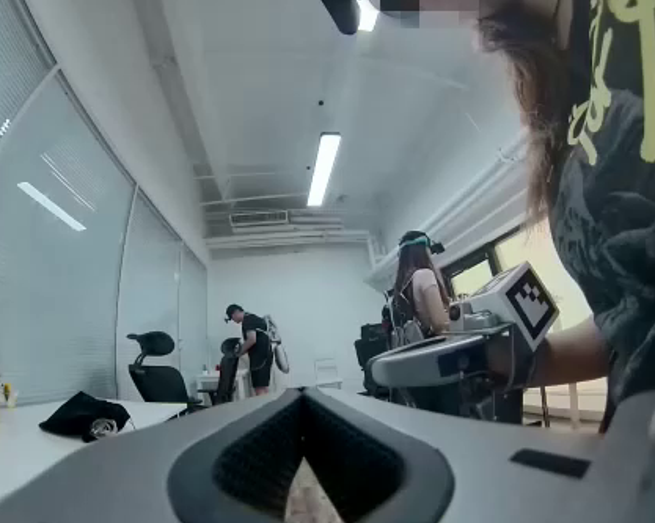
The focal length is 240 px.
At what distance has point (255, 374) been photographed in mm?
2756

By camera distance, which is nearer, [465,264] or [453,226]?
[453,226]

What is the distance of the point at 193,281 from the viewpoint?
9.519 ft

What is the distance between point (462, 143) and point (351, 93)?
4.547ft

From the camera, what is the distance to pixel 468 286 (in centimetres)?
302.7

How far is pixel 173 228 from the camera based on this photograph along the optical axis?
7.561 ft

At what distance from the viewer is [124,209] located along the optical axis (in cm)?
138.7

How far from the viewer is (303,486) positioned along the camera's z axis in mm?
1268

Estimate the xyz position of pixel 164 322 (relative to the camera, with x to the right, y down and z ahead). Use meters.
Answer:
(-1.530, 0.583, 1.881)

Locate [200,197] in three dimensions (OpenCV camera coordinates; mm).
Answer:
(-1998, -1045, 3366)

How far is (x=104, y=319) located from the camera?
1.064 m

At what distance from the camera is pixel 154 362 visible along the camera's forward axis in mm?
1607

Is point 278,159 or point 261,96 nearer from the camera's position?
point 261,96

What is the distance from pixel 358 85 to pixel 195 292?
3230mm

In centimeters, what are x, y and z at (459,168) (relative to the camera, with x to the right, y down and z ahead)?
(156.5, -108.3, 256.3)

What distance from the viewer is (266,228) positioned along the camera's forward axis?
12.191ft

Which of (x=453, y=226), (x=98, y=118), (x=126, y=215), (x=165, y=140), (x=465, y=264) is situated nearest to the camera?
(x=98, y=118)

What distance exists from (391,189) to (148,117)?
347.8cm

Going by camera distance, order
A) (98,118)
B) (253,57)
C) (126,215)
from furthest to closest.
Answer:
(253,57) → (126,215) → (98,118)

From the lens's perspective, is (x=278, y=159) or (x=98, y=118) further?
(x=278, y=159)

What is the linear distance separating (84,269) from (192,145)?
2.337 metres

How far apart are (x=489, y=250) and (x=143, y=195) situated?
3682 millimetres

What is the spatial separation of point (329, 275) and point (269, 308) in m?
1.168
